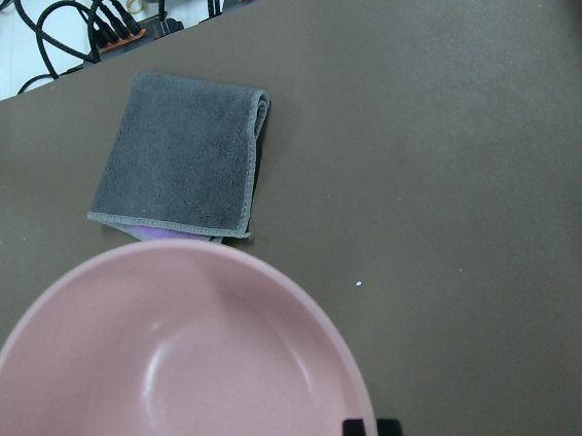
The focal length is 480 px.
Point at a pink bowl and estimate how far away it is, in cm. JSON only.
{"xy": [166, 337], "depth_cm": 19.4}
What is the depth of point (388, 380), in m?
0.280
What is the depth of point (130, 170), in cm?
36.0
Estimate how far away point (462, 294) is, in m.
0.276
